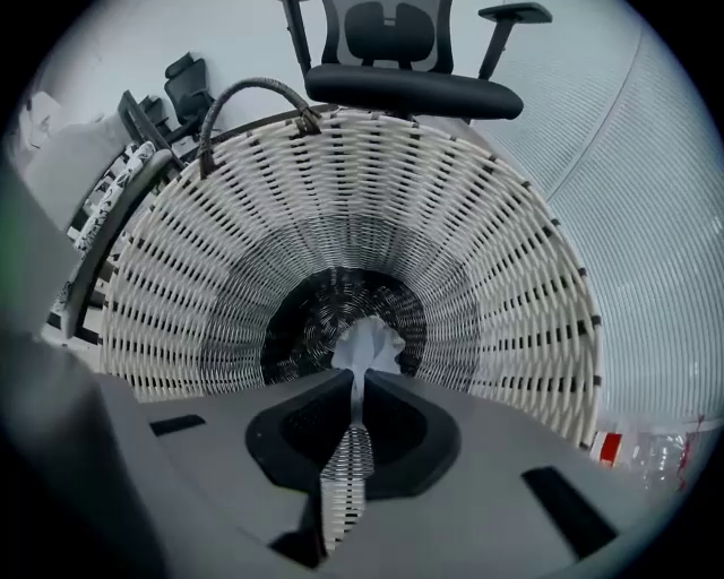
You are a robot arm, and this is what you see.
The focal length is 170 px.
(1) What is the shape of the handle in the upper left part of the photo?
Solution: The handle is shaped like a curved arch.
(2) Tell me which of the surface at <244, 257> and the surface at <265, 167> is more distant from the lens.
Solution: The surface at <244, 257>
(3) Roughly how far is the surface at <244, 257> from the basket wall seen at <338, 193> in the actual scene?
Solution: About 0.163 meters
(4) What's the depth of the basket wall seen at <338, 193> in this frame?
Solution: About 0.213 meters
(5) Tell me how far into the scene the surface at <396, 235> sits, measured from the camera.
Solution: About 0.266 meters
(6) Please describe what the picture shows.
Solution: The picture shows a wide-angle view from a gripper positioned over a large, light-coloured woven basket, with dark office chairs and pale walls in the background.
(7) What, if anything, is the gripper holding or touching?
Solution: The gripper appears to be holding a pale, crumpled, cloth-like item between its jaws.
